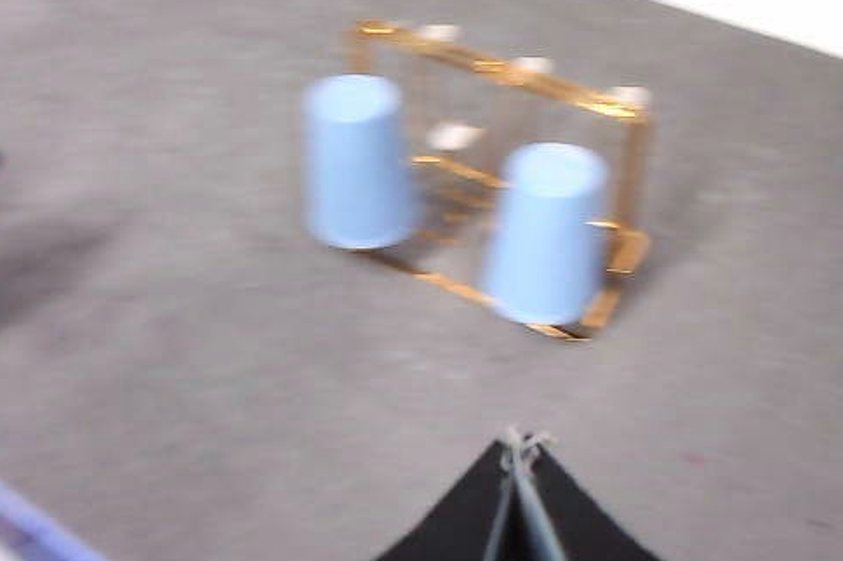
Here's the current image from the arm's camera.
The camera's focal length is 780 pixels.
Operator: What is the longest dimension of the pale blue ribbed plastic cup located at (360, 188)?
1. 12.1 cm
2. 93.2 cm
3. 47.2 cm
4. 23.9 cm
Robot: 1.
